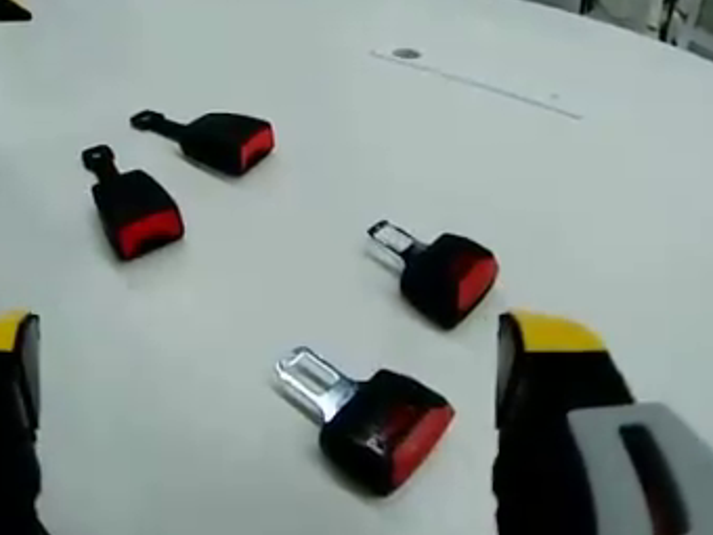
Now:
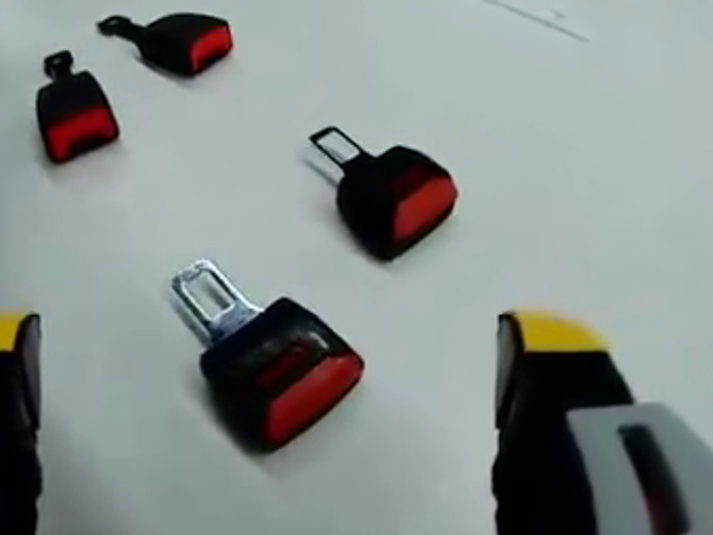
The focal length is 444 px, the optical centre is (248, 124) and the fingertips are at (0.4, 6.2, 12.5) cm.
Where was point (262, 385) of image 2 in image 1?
[381, 442]
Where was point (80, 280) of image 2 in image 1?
[179, 376]
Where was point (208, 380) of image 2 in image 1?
[325, 447]
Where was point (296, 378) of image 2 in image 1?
[407, 433]
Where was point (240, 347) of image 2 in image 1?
[357, 414]
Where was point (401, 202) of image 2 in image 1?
[460, 282]
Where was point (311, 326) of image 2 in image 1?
[414, 389]
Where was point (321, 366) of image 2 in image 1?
[425, 420]
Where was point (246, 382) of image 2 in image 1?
[367, 443]
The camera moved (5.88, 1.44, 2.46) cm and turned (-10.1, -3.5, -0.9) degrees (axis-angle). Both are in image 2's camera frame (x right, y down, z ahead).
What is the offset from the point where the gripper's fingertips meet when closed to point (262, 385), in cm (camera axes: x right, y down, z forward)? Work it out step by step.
In image 1: (381, 442)
Lens distortion: too large to triangulate
Depth ≈ 13.4 cm
Right of the camera ≈ 0.5 cm
Down from the camera ≈ 9.0 cm
From the fingertips = (right, down, depth) - fingertips = (0.5, 9.0, 13.4) - (0.4, 6.2, 12.5) = (0.1, 2.8, 0.9) cm
Would the fingertips close on that exact spot? no
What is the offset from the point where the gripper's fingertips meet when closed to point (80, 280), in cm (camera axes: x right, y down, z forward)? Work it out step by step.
In image 1: (179, 376)
Lens distortion: large, but it has little effect on this depth
Corrected for the turn = (179, 376) rotated by (10.1, 3.5, 0.9) degrees = (208, 279)
Parallax in x = 208 - 80 = 128 px
Pixels from centre = 208 - 248 = -40 px
Depth = (focal length × move right - pixels from centre × move ahead) / parallax = (444 × 5.88 - (-40) × 2.46) / 128 = (2610.72 - (-98.4)) / 128 = 2709.12 / 128 = 21.2 cm
Right of the camera ≈ -8.8 cm
Down from the camera ≈ 8.2 cm
From the fingertips = (right, down, depth) - fingertips = (-8.8, 8.2, 21.2) - (0.4, 6.2, 12.5) = (-9.2, 2.0, 8.7) cm
Would the fingertips close on that exact spot? no
